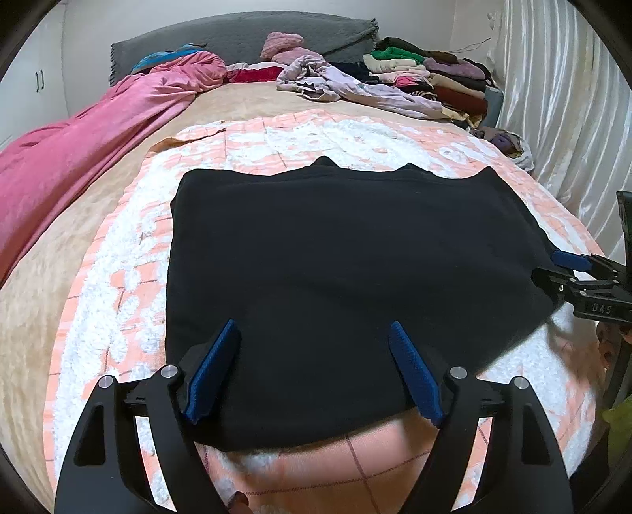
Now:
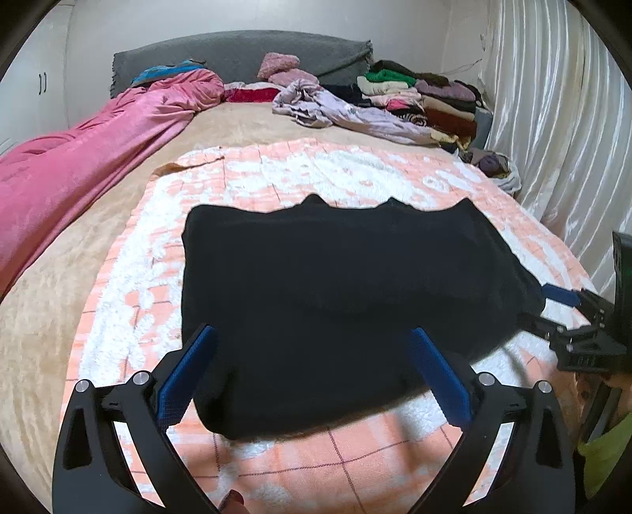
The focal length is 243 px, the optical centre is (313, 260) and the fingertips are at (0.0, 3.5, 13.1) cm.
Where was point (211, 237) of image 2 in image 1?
[204, 202]
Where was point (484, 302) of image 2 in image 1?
[515, 279]
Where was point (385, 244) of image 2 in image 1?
[408, 210]
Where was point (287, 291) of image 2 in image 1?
[294, 263]
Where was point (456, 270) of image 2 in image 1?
[486, 242]
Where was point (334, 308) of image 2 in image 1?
[352, 284]
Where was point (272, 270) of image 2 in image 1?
[276, 237]
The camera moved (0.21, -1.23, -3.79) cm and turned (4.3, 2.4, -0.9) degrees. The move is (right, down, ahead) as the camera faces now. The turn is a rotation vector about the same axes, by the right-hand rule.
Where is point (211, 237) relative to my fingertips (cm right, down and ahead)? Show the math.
In image 1: (204, 202)
Lens distortion: too large to triangulate
Depth ≈ 21.1 cm
Right of the camera ≈ -9.4 cm
Down from the camera ≈ -2.1 cm
From the fingertips = (right, down, depth) - fingertips = (-9.4, -2.1, 21.1) - (0.0, 3.5, 13.1) = (-9.4, -5.6, 8.0) cm
Between the fingers? no
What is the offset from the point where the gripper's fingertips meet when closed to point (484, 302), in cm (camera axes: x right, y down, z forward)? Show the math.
In image 1: (515, 279)
Lens distortion: too large to triangulate
Depth ≈ 20.8 cm
Right of the camera ≈ 18.1 cm
Down from the camera ≈ 4.5 cm
From the fingertips = (right, down, depth) - fingertips = (18.1, 4.5, 20.8) - (0.0, 3.5, 13.1) = (18.1, 1.0, 7.7) cm
Between the fingers? no
